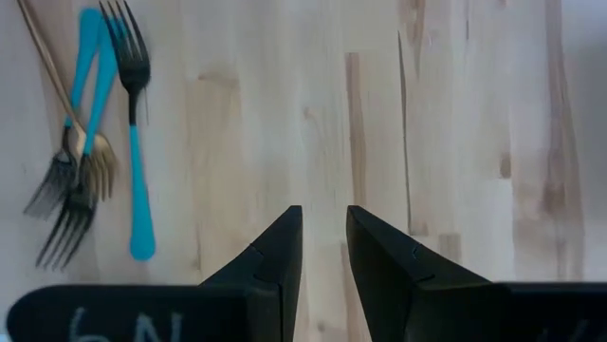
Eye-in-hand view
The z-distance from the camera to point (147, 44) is twenty-five centimetres.
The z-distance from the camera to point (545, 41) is twenty-five centimetres.
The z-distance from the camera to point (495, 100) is twenty-five centimetres.
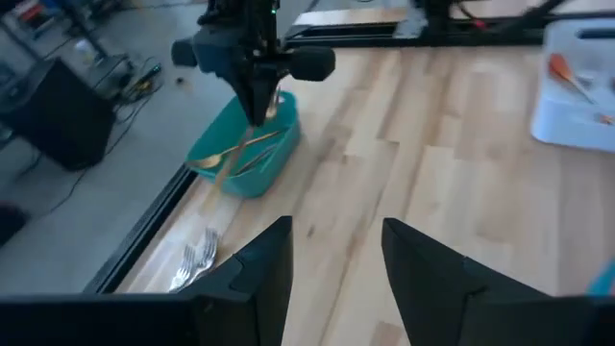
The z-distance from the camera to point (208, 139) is fifty-seven centimetres.
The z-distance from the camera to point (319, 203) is fifty centimetres.
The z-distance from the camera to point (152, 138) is two hundred thirty-four centimetres.
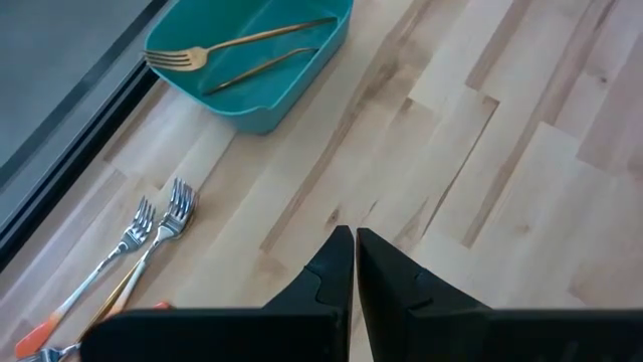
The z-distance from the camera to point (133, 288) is thirty-four centimetres.
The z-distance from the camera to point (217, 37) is thirty-eight centimetres.
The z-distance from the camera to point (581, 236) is thirty centimetres.
